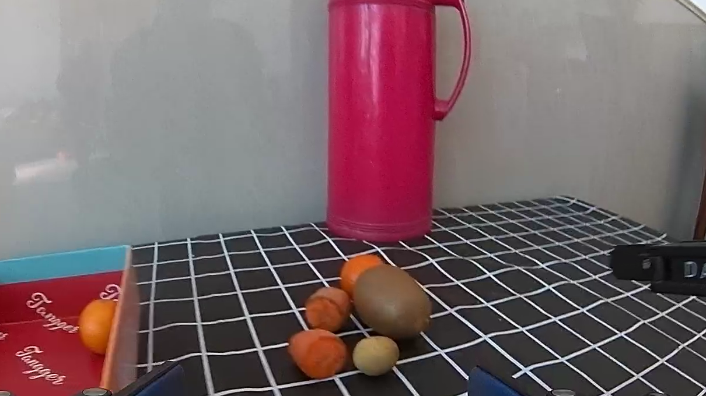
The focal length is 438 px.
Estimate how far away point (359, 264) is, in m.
0.344
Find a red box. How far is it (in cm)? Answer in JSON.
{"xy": [7, 340], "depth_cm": 27.5}
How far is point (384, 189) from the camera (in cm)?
47.9
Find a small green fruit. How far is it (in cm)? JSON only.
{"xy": [375, 355], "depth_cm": 25.4}
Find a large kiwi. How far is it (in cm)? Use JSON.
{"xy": [390, 302], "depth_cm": 28.9}
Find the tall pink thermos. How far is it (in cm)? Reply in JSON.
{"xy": [384, 87], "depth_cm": 44.2}
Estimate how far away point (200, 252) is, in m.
0.460
